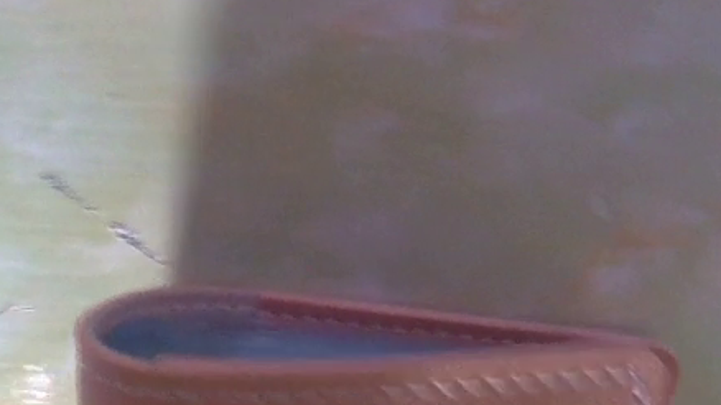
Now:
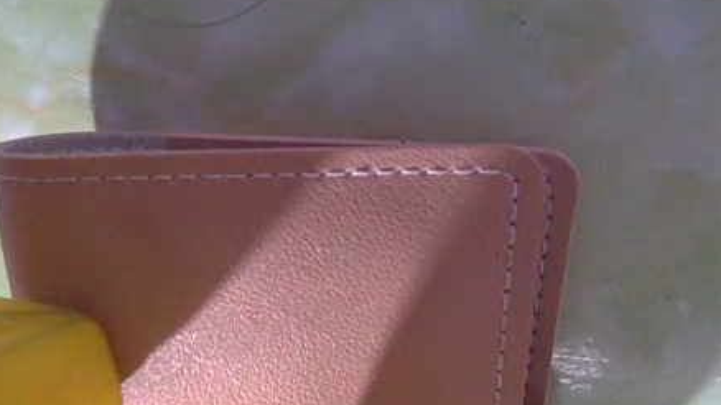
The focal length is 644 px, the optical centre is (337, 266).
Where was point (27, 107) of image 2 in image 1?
out of view
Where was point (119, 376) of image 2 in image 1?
out of view
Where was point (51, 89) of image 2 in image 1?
out of view
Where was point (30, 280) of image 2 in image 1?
moved
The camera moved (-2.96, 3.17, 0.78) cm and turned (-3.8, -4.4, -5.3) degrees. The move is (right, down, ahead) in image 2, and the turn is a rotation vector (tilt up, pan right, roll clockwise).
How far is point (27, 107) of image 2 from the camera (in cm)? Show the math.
Same point in image 1: out of view, so can't triangulate
Estimated depth ≈ 9.6 cm
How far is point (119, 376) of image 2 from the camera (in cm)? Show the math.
Same point in image 1: out of view, so can't triangulate
Estimated depth ≈ 8.8 cm
